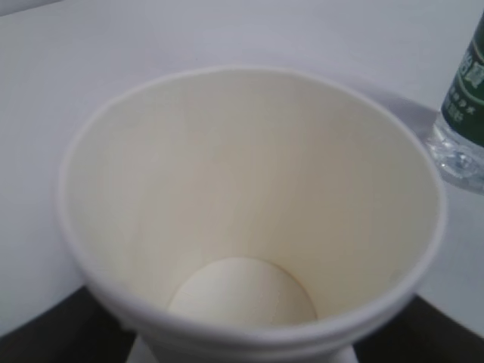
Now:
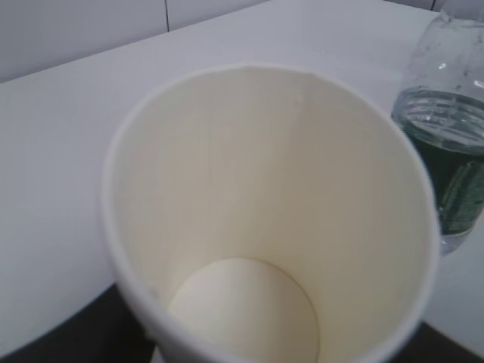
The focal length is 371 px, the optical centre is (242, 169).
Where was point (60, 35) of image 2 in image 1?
out of view
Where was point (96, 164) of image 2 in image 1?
[131, 86]
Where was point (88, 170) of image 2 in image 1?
[123, 91]
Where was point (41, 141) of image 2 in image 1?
[75, 62]
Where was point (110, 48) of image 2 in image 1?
out of view
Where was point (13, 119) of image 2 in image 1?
[46, 40]
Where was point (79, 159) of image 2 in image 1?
[114, 80]
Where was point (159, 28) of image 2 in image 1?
out of view
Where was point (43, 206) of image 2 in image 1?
[76, 123]
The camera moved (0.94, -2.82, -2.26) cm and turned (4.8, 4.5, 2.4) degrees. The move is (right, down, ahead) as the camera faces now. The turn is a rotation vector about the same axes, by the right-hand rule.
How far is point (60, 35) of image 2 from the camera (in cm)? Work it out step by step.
Match in image 1: out of view, so can't triangulate
Estimated depth ≈ 39.0 cm
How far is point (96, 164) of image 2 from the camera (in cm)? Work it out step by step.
Match in image 1: (131, 86)
Lens distortion: small
Corrected for the turn = (131, 86) rotated by (-4.8, -4.5, -2.4) degrees = (98, 122)
Shift in y = 122 − 164 = -42 px
Pixels from centre = 122 − 169 = -47 px
Depth = (focal length × move down − pixels from centre × move ahead) ÷ shift = (371 × (-2.82) − (-47) × (-2.26)) ÷ (-42) = (-1046.22 − 106.22) ÷ (-42) = -1152.44 ÷ (-42) = 27.4 cm
